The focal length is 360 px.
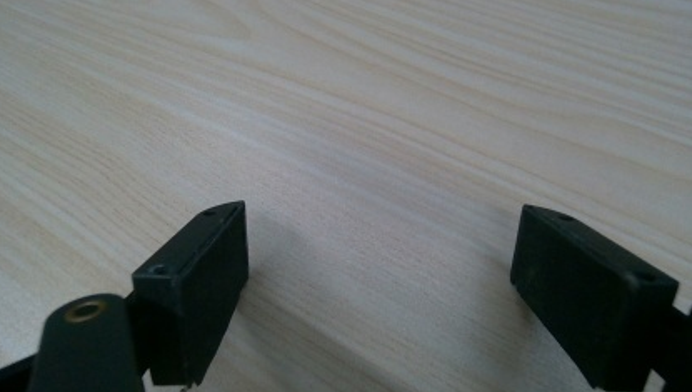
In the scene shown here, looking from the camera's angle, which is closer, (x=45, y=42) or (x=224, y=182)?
(x=224, y=182)

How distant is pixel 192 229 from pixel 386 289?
5.5 cm

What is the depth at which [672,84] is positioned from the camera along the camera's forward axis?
5.47 inches

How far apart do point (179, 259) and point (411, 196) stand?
0.243 ft

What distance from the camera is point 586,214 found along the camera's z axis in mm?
113

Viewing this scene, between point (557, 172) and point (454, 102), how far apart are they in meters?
0.04

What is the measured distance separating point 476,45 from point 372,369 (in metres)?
0.13

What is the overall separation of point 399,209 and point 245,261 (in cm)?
4.9

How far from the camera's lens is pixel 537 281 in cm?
8.3

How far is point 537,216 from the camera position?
84 millimetres

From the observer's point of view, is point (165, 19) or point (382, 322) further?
point (165, 19)

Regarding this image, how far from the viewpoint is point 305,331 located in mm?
96

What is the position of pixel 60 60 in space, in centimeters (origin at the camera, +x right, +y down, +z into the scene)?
(-11.6, -5.5, 14.6)

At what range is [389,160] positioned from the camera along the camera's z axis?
0.12m

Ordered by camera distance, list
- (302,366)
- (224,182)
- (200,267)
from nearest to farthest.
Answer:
(200,267), (302,366), (224,182)

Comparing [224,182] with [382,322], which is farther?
[224,182]

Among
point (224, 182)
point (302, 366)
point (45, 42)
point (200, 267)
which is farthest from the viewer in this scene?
point (45, 42)

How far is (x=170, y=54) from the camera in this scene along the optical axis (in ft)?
0.48

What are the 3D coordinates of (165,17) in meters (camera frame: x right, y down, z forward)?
(-0.080, -0.079, 0.159)

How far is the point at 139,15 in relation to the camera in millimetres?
159

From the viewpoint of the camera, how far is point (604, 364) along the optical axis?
6.6 cm

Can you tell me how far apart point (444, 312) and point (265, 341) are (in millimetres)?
48

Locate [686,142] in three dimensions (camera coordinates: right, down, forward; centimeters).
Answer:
(11.8, -1.9, 12.6)
